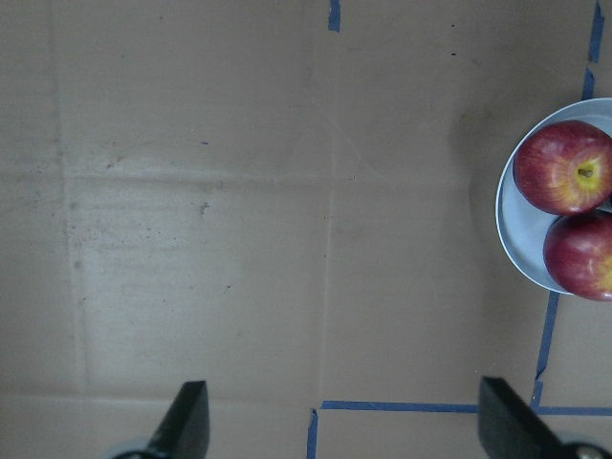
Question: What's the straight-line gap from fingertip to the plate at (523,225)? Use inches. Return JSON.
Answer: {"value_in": 13.3}

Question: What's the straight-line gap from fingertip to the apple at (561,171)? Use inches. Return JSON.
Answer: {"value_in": 11.4}

